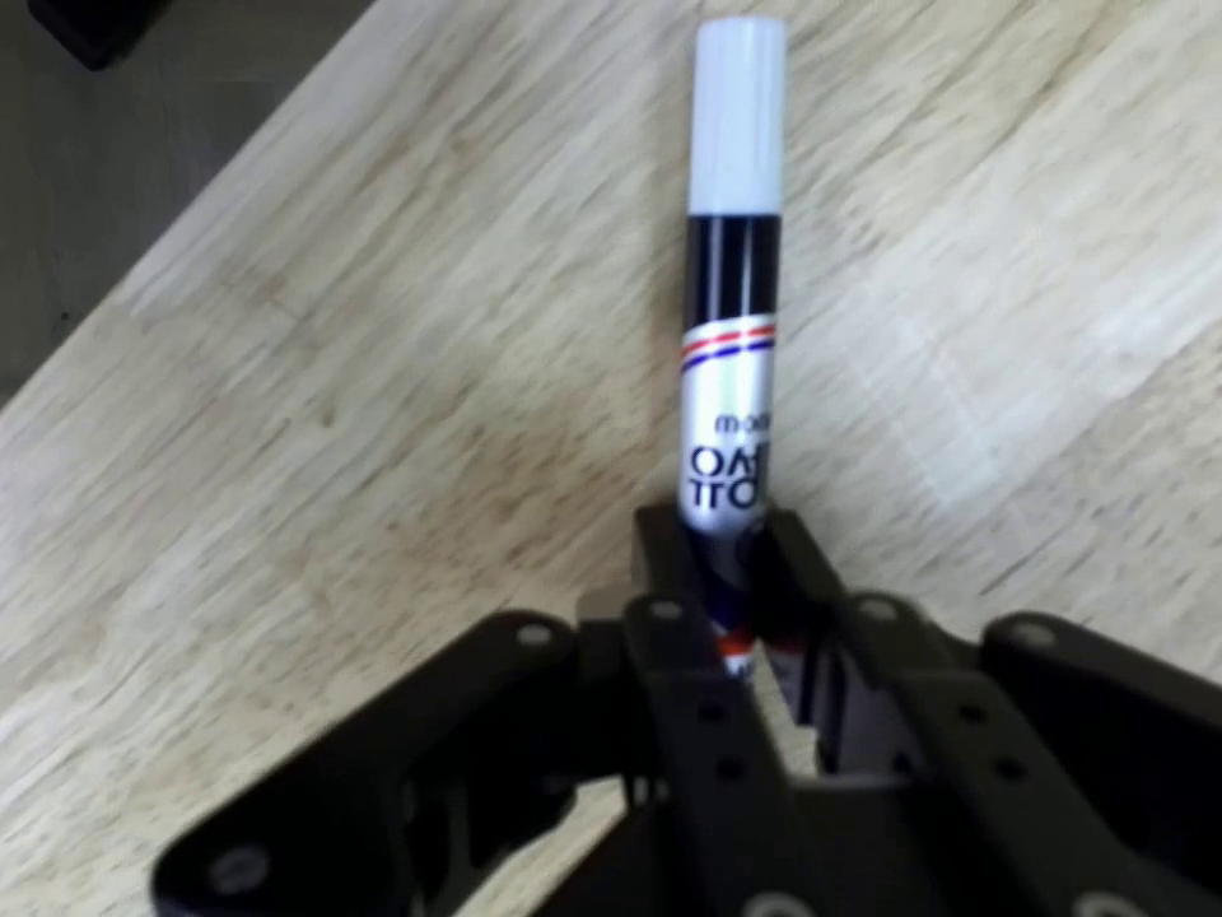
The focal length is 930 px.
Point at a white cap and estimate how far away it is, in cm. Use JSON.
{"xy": [738, 42], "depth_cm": 14.3}
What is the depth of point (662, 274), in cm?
16.1
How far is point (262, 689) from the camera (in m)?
0.179
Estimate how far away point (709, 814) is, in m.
0.082
